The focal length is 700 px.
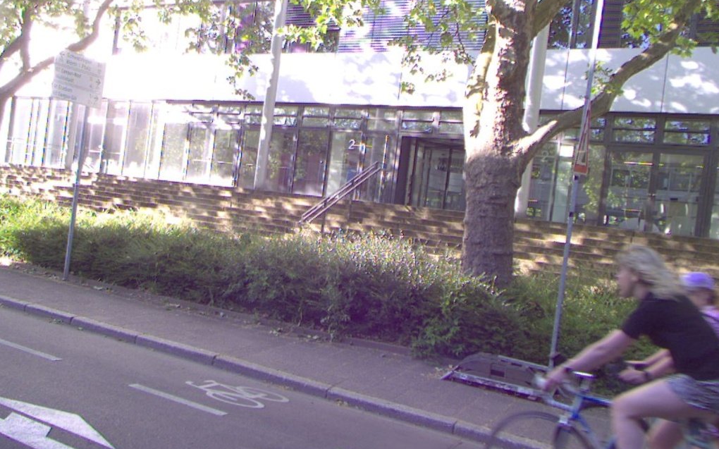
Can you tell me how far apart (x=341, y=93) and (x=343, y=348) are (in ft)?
52.5

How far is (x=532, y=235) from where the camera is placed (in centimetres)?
1609

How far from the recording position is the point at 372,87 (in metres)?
23.1

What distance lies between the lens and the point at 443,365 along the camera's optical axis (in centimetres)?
829

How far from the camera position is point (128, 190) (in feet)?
68.4

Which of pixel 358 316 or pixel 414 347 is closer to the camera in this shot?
pixel 414 347

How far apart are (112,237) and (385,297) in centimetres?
515

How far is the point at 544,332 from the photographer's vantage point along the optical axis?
8119 mm

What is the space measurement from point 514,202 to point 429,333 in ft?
6.45

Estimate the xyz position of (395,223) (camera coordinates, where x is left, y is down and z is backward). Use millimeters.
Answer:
(-868, -40, -17451)

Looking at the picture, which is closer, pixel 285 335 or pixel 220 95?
pixel 285 335

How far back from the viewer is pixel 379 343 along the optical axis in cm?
867

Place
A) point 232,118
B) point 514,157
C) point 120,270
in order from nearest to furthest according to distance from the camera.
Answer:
point 514,157 → point 120,270 → point 232,118

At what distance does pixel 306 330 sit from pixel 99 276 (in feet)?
13.3

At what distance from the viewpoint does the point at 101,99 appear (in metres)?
11.0

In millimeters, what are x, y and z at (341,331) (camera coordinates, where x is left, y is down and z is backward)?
(239, 1312, -8918)

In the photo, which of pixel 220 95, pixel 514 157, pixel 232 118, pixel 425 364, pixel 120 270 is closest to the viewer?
pixel 425 364

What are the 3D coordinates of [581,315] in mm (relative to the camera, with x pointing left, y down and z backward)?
(-2593, 1039, -8640)

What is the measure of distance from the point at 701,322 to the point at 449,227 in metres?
13.3

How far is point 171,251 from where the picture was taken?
1081 cm

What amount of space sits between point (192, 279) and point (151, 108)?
25.5 meters

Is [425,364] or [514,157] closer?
[425,364]

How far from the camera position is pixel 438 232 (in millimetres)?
16678
